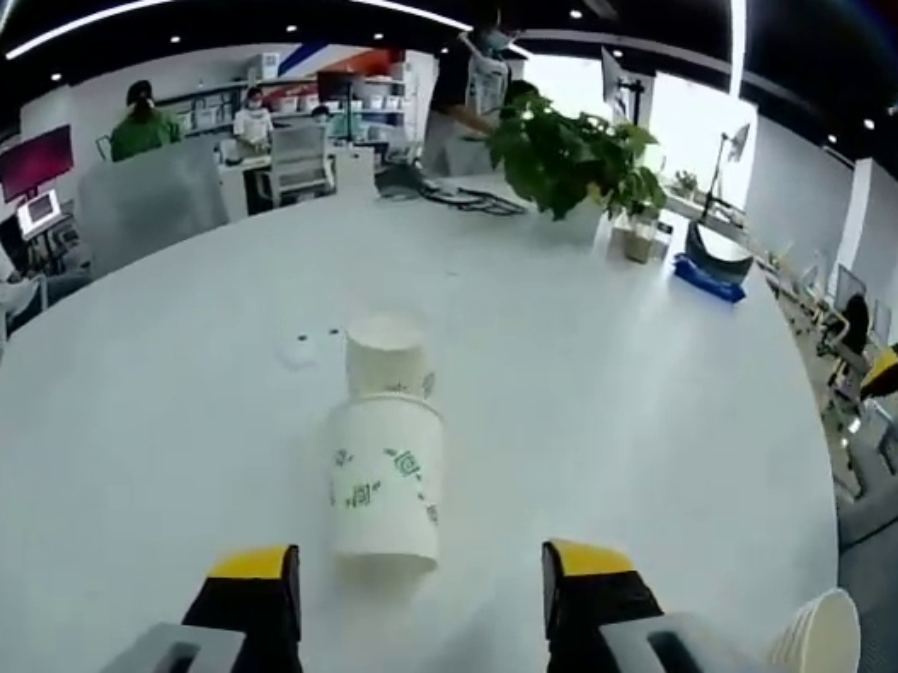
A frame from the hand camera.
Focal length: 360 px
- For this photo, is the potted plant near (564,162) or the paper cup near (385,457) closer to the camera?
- the paper cup
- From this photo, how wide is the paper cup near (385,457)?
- approx. 5.7 cm
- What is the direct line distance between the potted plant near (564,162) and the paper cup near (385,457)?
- approx. 61.1 cm
